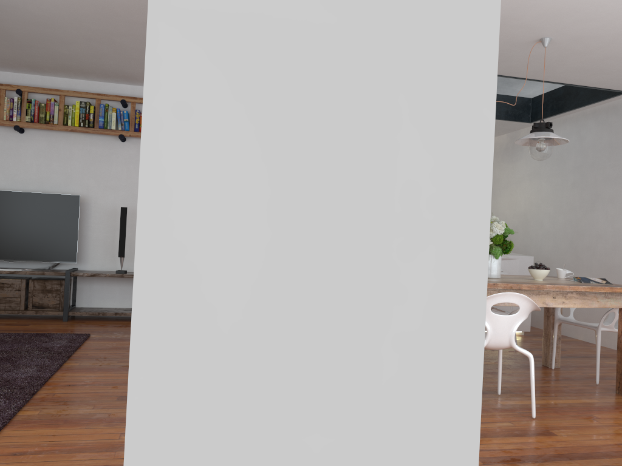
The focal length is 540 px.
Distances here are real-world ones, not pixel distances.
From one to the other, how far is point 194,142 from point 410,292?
0.58 meters

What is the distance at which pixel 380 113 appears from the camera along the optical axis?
3.94 ft

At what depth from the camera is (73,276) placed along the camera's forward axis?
18.2 feet

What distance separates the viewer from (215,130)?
3.68 feet

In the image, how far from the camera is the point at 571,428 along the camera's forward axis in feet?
9.56

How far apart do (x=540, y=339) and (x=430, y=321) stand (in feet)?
16.5

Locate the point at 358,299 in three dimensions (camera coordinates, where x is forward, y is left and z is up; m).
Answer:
(1.19, -0.11, -0.15)

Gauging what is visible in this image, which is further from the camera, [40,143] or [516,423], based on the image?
[40,143]

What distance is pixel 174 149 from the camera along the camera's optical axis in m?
1.10

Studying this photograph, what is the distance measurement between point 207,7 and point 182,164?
0.33 m

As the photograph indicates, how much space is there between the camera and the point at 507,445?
103 inches

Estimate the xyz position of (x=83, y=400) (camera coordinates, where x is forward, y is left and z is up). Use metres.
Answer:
(2.96, 1.25, -0.92)

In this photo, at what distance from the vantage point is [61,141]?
223 inches

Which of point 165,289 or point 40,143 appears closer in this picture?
point 165,289

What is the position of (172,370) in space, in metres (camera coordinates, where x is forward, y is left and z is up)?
(1.10, 0.28, -0.28)

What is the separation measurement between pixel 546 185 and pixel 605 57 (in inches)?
93.9

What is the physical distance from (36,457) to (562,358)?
4.20 meters

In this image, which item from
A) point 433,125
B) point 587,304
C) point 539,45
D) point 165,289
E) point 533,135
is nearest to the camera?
point 165,289

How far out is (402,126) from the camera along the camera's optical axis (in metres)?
1.21

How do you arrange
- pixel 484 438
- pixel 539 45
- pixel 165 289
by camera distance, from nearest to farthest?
pixel 165 289 < pixel 484 438 < pixel 539 45

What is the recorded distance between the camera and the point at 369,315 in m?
1.20

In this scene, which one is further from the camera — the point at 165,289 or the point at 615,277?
the point at 615,277

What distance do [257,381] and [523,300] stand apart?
2279 millimetres
